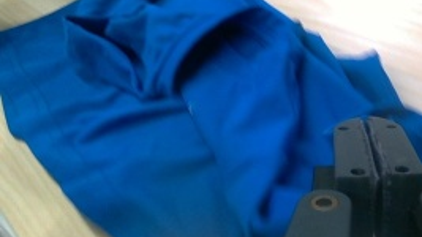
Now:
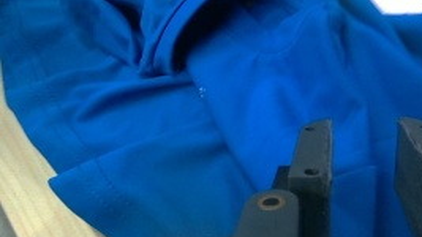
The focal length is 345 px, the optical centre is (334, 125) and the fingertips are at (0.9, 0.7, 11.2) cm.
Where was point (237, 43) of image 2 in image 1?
[223, 71]
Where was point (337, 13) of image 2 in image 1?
[298, 49]
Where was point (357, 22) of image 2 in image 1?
[316, 59]
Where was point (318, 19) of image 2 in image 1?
[286, 53]
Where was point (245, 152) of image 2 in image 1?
[230, 162]
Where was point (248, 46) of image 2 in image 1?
[232, 73]
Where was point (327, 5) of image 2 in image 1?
[293, 42]
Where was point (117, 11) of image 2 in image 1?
[118, 49]
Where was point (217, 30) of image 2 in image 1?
[207, 61]
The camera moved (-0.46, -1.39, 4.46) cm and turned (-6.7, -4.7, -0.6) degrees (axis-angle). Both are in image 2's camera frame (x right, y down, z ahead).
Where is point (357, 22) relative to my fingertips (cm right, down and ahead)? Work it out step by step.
Match in image 1: (316, 59)
Lens distortion: small
With the camera's turn undone = (316, 59) rotated by (6.7, 4.7, 0.6) degrees = (345, 16)
Disparity in x = 345 - 357 = -12 px
Pixels from centre = 345 - 334 = 11 px
Depth = (focal length * move right - pixels from centre * move ahead) / disparity = (345 * (-0.46) - 11 * 4.46) / (-12) = (-158.7 - 49.06) / (-12) = -207.76 / (-12) = 17.3 cm
Right of the camera = (x - centre x) * depth / focal length = (357 - 334) * 17.3 / 345 = 1.2 cm
Down from the camera = (y - centre y) * depth / focal length = (22 - 125) * 17.3 / 345 = -5.2 cm
From the fingertips = (right, down, depth) - fingertips = (1.2, -5.2, 17.3) - (0.9, 0.7, 11.2) = (0.3, -5.9, 6.1) cm
Between the fingers? no
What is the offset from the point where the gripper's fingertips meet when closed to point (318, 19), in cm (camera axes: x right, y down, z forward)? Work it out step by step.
Match in image 1: (286, 53)
Lens distortion: small
With the camera's turn undone = (286, 53) rotated by (6.7, 4.7, 0.6) degrees = (315, 10)
Disparity in y = 10 - 19 = -9 px, too small to triangulate
Depth ~ 16.7 cm
Right of the camera = (x - centre x) * depth / focal length = (318 - 334) * 16.7 / 345 = -0.8 cm
Down from the camera = (y - centre y) * depth / focal length = (19 - 125) * 16.7 / 345 = -5.1 cm
From the fingertips = (right, down, depth) - fingertips = (-0.8, -5.1, 16.7) - (0.9, 0.7, 11.2) = (-1.7, -5.8, 5.5) cm
Between the fingers? no
